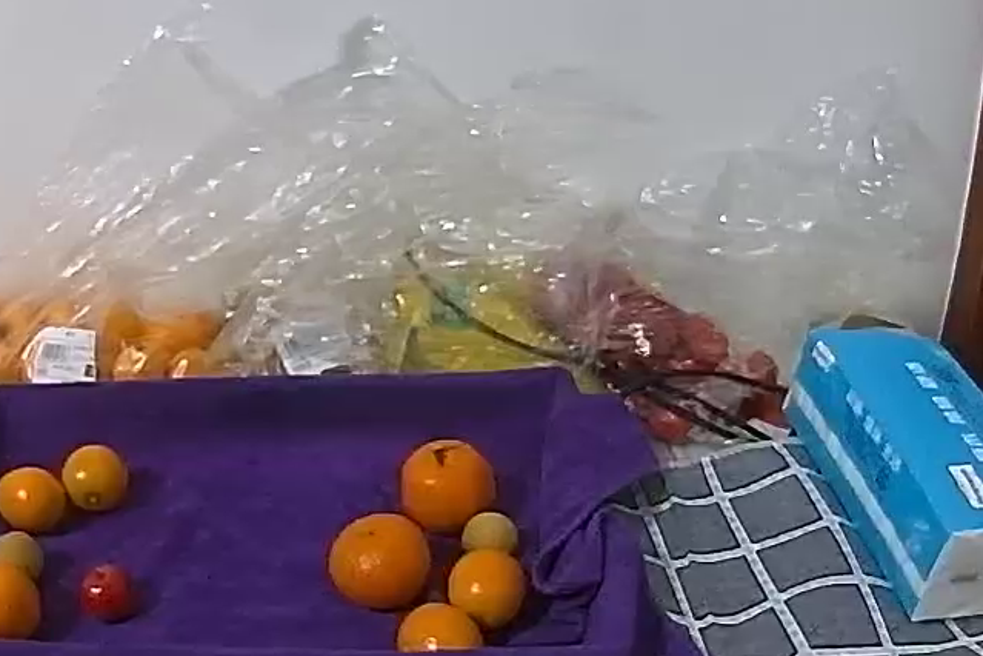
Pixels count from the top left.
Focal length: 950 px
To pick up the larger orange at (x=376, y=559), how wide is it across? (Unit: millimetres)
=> Close to 43 millimetres.
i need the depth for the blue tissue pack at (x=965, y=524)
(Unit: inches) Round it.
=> Roughly 14 inches.
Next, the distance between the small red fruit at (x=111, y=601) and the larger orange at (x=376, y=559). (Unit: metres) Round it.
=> Around 0.12 metres.
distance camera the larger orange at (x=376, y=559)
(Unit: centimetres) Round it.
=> About 39 centimetres from the camera.
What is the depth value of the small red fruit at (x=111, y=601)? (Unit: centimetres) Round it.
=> 39 centimetres.
